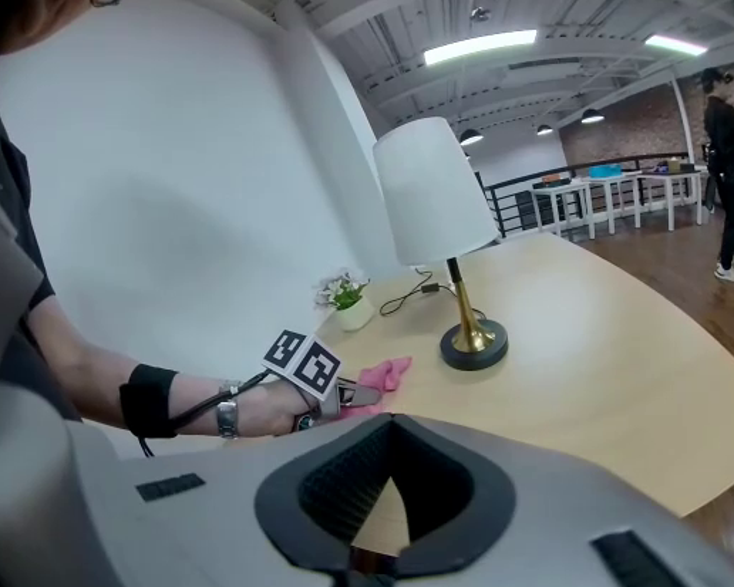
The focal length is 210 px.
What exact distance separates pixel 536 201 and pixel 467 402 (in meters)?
3.86

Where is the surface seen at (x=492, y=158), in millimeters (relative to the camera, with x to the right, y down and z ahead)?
(2949, -3366, 4181)

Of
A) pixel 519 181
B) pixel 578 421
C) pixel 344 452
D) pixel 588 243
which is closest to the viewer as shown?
pixel 344 452

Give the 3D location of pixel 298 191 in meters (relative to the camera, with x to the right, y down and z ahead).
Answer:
(-0.347, -0.503, 0.998)

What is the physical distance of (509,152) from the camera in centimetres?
398.0

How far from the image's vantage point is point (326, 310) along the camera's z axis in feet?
3.16

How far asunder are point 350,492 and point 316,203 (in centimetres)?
121.9

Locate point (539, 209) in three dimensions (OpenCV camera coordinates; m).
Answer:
(2.812, -1.454, 2.744)

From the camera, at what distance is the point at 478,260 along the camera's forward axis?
0.81 m

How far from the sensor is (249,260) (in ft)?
2.25

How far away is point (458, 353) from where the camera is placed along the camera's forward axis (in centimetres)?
35.6

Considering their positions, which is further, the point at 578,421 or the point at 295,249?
the point at 295,249

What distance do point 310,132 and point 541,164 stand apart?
18.676 feet

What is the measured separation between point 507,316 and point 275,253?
31.02 inches

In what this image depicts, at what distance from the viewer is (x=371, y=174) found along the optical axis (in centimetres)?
123.1

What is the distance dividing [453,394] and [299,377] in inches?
9.43

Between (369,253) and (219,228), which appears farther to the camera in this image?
(369,253)

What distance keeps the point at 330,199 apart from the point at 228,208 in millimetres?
706

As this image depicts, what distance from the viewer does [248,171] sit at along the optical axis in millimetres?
748

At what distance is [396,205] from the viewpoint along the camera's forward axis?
0.27 m

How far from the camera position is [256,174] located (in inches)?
30.83

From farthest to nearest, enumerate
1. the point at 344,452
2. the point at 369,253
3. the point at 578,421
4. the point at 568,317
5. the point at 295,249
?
the point at 369,253
the point at 295,249
the point at 568,317
the point at 578,421
the point at 344,452

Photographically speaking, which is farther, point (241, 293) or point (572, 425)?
point (241, 293)
